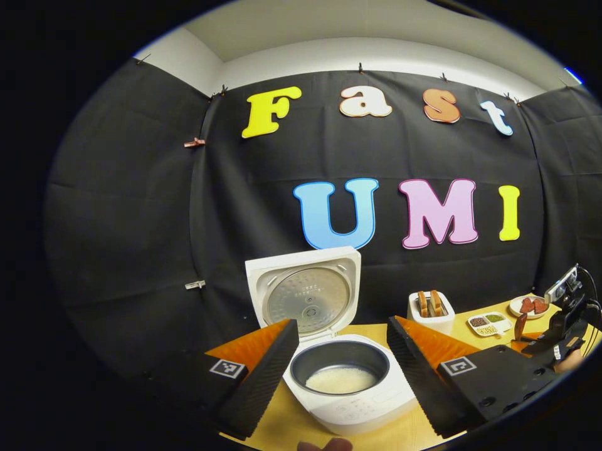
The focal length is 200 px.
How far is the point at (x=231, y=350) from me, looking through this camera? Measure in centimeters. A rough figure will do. Roughly 9 cm from the viewpoint.
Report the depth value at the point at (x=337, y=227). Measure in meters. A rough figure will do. Somewhere near 0.75 m.
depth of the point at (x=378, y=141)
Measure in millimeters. Roughly 714 mm.
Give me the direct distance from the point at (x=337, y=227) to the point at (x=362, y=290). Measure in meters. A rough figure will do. About 0.31 m.
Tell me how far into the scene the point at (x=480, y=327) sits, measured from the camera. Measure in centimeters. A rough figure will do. Roughly 38 cm.
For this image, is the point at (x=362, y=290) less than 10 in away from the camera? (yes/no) no
